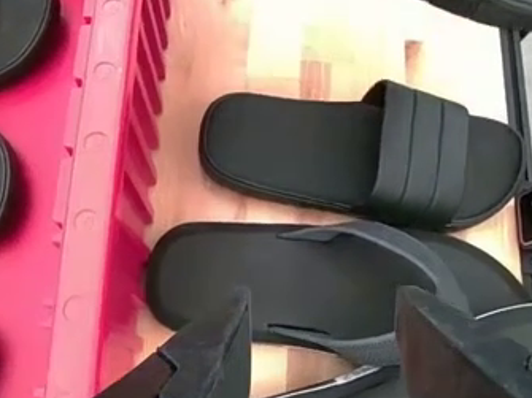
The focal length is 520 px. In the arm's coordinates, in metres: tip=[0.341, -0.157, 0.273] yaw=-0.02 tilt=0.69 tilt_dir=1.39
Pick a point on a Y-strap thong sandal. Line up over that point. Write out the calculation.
Y-strap thong sandal: pixel (319, 281)
Going straight down, the gripper lands at: (242, 366)
Gap right in the image ≈ 0.055 m
Gap up in the image ≈ 0.060 m
Image right, in the arm's axes = (cos(yaw), sin(yaw)) = (cos(-0.02), sin(-0.02)) = (1.000, -0.020)
Image up, in the arm's axes = (-sin(yaw), cos(yaw)) = (0.020, 1.000)
Move = gap right * image right + gap up * image up = 0.055 * (1.000, -0.020) + 0.060 * (0.020, 1.000) = (0.056, 0.059) m
Target = tip + move = (0.341, -0.157) + (0.056, 0.059) = (0.397, -0.098) m
Distance to move = sqrt(0.056^2 + 0.059^2) = 0.081 m
Lined up before the move (within 0.02 m)? 0.081 >= 0.02, so no
